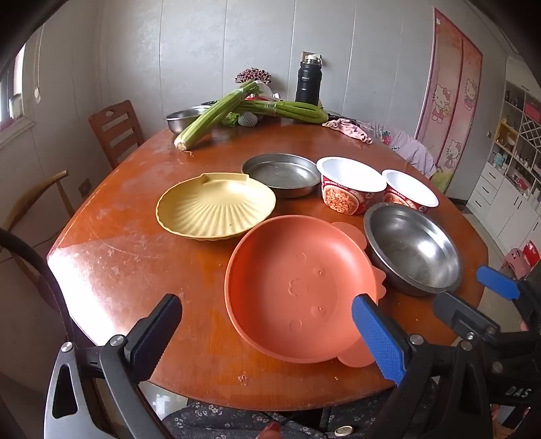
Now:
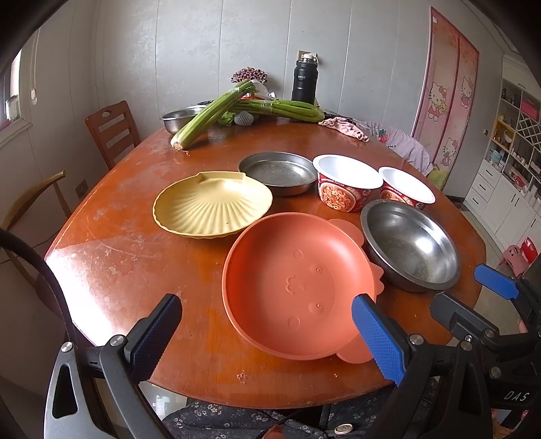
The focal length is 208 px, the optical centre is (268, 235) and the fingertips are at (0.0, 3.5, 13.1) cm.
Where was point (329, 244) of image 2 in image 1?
[332, 247]
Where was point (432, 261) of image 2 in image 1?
[435, 265]
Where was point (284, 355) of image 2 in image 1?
[286, 358]
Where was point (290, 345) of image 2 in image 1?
[291, 348]
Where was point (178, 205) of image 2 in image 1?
[182, 206]
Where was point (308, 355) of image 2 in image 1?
[309, 358]
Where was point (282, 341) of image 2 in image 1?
[284, 344]
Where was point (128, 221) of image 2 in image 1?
[131, 221]
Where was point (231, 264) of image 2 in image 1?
[234, 266]
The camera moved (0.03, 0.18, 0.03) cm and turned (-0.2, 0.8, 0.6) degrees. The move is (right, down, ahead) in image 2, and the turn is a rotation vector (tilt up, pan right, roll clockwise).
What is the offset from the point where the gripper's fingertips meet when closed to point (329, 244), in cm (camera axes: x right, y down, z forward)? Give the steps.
Match in image 1: (332, 247)
Lens distortion: small
With the camera's turn undone = (332, 247) rotated by (0.2, -0.8, -0.6) degrees = (329, 246)
Parallax in y = 246 - 244 = 2 px, too small to triangulate
Depth ≈ 21.6 cm
Right of the camera ≈ 6.6 cm
Down from the camera ≈ 1.0 cm
Offset = (right, down, depth) - fingertips = (6.6, 1.0, 21.6) - (0.0, 3.5, 13.1) = (6.6, -2.5, 8.5) cm
Between the fingers? no
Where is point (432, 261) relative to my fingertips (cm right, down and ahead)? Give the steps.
Match in image 1: (435, 265)
Lens distortion: too large to triangulate
Depth ≈ 21.1 cm
Right of the camera ≈ 21.9 cm
Down from the camera ≈ 3.4 cm
Offset = (right, down, depth) - fingertips = (21.9, 3.4, 21.1) - (0.0, 3.5, 13.1) = (21.9, -0.1, 8.0) cm
Between the fingers? no
